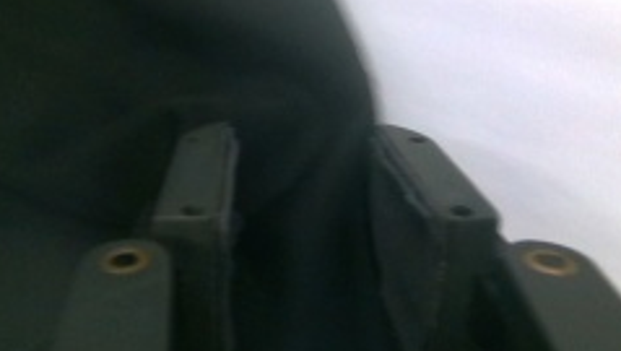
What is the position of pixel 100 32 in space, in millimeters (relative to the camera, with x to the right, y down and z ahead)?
(-65, -44, 165)

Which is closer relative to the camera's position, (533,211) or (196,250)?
(196,250)

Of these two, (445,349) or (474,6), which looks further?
(474,6)

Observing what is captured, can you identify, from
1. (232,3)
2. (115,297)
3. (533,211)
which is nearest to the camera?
(115,297)

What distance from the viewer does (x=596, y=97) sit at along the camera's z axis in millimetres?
139

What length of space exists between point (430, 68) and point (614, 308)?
87 mm

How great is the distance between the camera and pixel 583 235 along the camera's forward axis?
0.131 metres

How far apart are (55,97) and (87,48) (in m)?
0.018

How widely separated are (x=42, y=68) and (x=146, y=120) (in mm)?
39

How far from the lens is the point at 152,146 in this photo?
15.2cm

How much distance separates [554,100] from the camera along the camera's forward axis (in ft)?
0.454

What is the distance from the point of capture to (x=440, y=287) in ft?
0.262

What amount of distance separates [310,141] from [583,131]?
63 mm

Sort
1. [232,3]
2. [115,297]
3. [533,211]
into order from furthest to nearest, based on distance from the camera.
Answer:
[232,3] → [533,211] → [115,297]

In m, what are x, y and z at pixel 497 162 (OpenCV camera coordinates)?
(0.042, -0.003, 0.134)

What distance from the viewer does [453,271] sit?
0.079m

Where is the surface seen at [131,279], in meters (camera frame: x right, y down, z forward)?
(-0.022, 0.013, 0.068)

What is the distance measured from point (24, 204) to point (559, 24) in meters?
0.148

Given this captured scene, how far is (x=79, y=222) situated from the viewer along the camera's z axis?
0.144 metres

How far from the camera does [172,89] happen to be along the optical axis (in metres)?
0.160

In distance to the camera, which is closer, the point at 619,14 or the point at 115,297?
the point at 115,297

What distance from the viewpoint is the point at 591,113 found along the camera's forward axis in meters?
0.137
